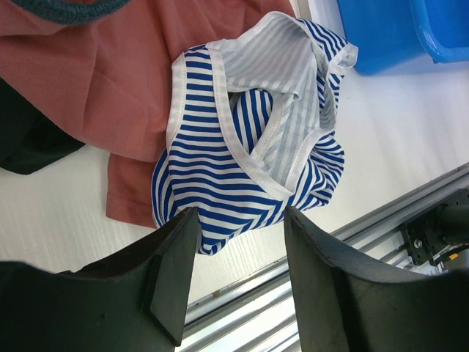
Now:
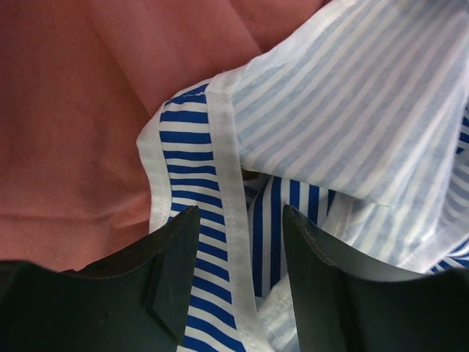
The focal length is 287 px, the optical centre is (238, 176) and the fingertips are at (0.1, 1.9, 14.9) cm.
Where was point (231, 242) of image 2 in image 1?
[224, 129]
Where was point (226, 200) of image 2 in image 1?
[218, 106]
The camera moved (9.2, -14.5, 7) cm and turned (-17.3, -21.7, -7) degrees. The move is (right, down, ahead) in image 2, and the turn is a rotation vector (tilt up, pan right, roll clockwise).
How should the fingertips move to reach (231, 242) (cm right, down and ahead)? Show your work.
Same point in image 1: (224, 129)
Lens distortion: small
With the camera's turn undone = (224, 129) rotated by (17.3, 21.7, 7) degrees = (355, 31)
Parallax in y = 31 - 242 = -211 px
Pixels from centre = 31 - 176 = -145 px
Depth = (focal length * move down - pixels from centre * move ahead) / parallax = (287 * (-14.5) - (-145) * 7) / (-211) = (-4161.5 - (-1015)) / (-211) = -3146.5 / (-211) = 14.9 cm
Right of the camera = (x - centre x) * depth / focal length = (231 - 238) * 14.9 / 287 = -0.4 cm
Down from the camera = (y - centre y) * depth / focal length = (242 - 176) * 14.9 / 287 = 3.4 cm
From the fingertips = (right, down, depth) - fingertips = (-0.4, 3.4, 14.9) - (0.1, 1.9, 14.9) = (-0.5, 1.5, 0.0) cm
Between the fingers? yes
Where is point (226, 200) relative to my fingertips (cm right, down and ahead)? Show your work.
Same point in image 1: (218, 106)
Lens distortion: small
With the camera's turn undone = (218, 106) rotated by (17.3, 21.7, 7) degrees = (352, 0)
Parallax in y = 0 - 200 = -200 px
Pixels from centre = 0 - 176 = -176 px
Depth = (focal length * move down - pixels from centre * move ahead) / parallax = (287 * (-14.5) - (-176) * 7) / (-200) = (-4161.5 - (-1232)) / (-200) = -2929.5 / (-200) = 14.6 cm
Right of the camera = (x - centre x) * depth / focal length = (226 - 238) * 14.6 / 287 = -0.6 cm
Down from the camera = (y - centre y) * depth / focal length = (200 - 176) * 14.6 / 287 = 1.2 cm
From the fingertips = (right, down, depth) - fingertips = (-0.6, 1.2, 14.6) - (0.1, 1.9, 14.9) = (-0.7, -0.7, -0.3) cm
Between the fingers? yes
